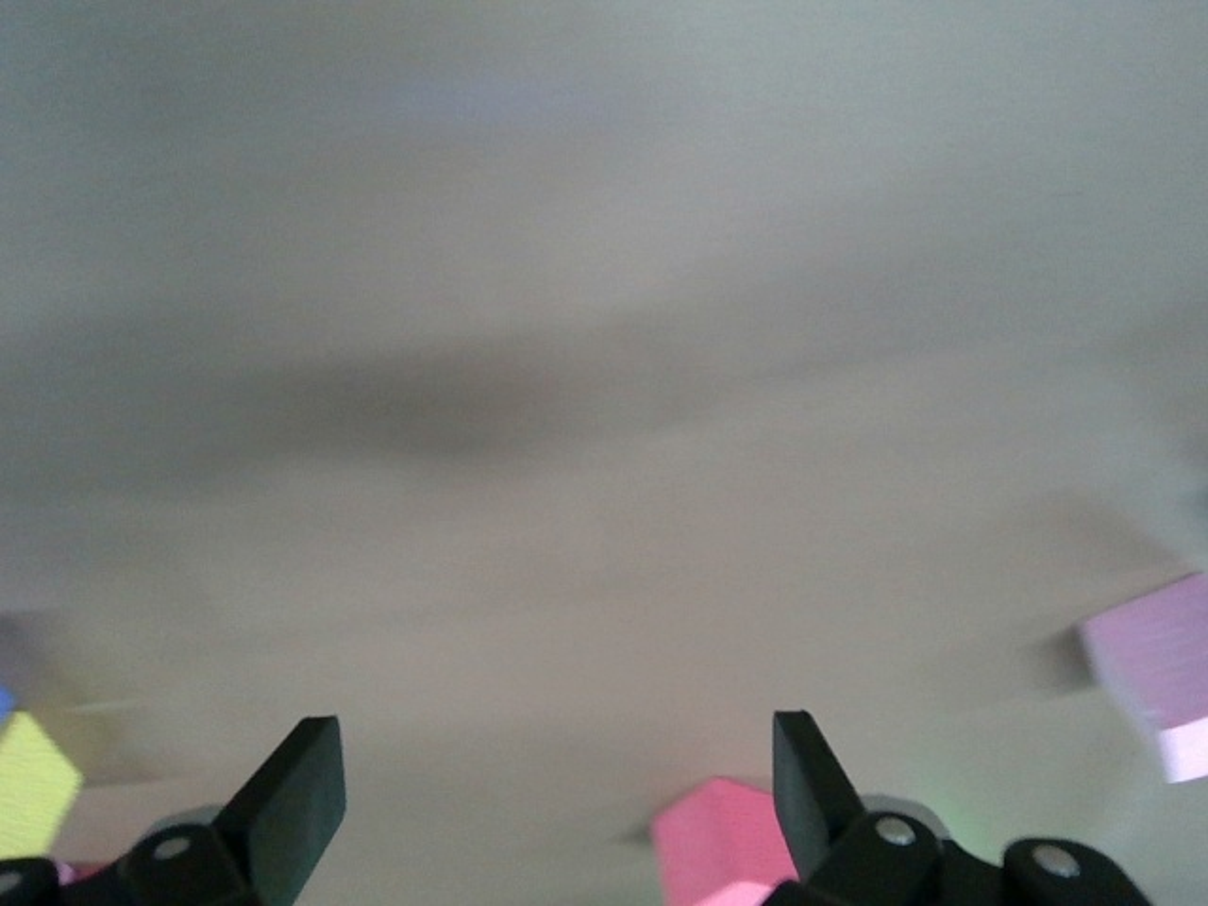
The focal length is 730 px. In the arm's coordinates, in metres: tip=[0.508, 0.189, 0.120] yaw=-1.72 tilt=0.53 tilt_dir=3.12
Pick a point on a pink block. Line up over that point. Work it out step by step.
Pink block: pixel (720, 844)
Where the gripper would land: (549, 419)
Offset right in the picture ≈ 0.079 m
Offset up in the picture ≈ -0.265 m
Picture right, in the arm's axes = (cos(yaw), sin(yaw)) = (cos(-1.72), sin(-1.72)) = (-0.149, -0.989)
Picture up, in the arm's axes = (-sin(yaw), cos(yaw)) = (0.989, -0.149)
Move = offset right · picture right + offset up · picture up = 0.079 · (-0.149, -0.989) + (-0.265) · (0.989, -0.149) = (-0.274, -0.039) m
Goal = tip + move = (0.508, 0.189) + (-0.274, -0.039) = (0.234, 0.150) m
Distance to move = √((-0.274)² + (-0.039)²) = 0.277 m
Lined up before the move (within 0.02 m)? 0.277 ≥ 0.02, so no
